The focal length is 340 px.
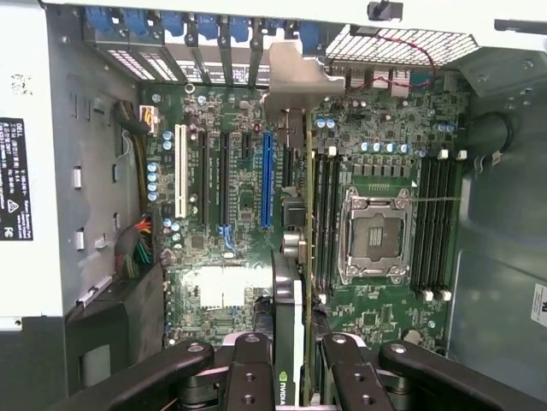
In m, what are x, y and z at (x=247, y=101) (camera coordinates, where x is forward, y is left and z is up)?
(0.321, 0.024, 0.103)

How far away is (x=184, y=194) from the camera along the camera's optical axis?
31.5cm

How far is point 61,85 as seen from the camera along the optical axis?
0.18 meters

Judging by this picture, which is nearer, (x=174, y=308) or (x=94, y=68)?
(x=94, y=68)

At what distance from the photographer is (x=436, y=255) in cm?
36.0

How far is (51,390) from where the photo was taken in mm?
191

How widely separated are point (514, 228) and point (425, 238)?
0.09 metres

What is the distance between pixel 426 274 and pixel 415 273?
0.01 meters

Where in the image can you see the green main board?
(244,325)

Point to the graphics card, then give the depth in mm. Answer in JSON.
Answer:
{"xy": [289, 343], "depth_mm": 126}

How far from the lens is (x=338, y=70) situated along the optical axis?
308 millimetres

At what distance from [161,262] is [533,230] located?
322 mm

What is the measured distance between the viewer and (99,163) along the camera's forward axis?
0.770ft

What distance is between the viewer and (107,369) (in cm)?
21.3

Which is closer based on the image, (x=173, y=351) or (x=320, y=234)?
(x=173, y=351)

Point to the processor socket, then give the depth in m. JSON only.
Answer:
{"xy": [373, 235], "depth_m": 0.350}

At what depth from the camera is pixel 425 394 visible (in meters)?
0.09

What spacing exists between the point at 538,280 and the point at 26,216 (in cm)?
35.4

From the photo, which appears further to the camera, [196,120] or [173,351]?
[196,120]

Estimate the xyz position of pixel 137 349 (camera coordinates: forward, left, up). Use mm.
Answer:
(243, 98, -102)
